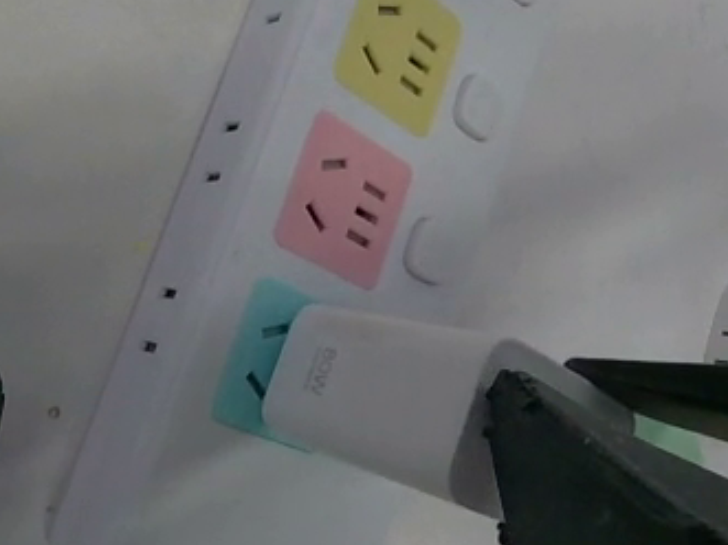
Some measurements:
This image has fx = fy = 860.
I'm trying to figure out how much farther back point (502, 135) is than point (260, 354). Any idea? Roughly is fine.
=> Just about 49 mm.
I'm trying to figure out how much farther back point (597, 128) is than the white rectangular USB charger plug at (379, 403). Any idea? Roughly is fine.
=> Just about 156 mm.
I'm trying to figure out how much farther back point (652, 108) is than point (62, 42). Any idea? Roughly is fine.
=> Just about 154 mm.
